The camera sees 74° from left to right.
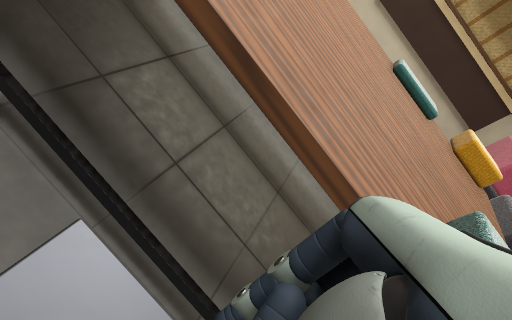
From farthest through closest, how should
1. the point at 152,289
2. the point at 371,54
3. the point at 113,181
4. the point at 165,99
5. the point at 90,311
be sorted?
the point at 165,99, the point at 371,54, the point at 113,181, the point at 152,289, the point at 90,311

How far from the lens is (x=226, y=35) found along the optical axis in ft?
1.862

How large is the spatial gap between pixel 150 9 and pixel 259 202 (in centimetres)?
130.5

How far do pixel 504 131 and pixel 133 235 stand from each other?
5087 mm

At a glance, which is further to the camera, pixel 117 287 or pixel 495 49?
pixel 495 49

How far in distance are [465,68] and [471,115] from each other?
633mm

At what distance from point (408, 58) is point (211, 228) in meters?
4.127

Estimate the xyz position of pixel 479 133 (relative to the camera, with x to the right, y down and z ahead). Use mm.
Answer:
(3043, -361, 4608)

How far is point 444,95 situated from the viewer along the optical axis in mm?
4569

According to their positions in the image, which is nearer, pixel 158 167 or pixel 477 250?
pixel 477 250

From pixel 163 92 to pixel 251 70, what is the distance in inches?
49.20

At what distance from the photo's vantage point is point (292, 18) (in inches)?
33.47

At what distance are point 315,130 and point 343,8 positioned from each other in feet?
3.674

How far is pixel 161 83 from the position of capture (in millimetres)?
1746

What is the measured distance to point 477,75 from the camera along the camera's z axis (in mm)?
4248

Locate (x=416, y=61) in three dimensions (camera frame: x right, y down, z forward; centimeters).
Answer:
(214.4, -131.6, 452.1)

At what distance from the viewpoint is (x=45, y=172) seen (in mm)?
1110

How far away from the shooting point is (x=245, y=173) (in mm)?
1878

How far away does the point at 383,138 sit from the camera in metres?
0.905

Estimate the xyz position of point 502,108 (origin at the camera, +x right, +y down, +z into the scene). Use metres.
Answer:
(3.131, -0.654, 4.299)

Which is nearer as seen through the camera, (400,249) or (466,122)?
(400,249)

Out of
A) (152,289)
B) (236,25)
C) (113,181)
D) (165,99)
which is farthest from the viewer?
(165,99)

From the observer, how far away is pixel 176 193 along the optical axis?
4.787ft
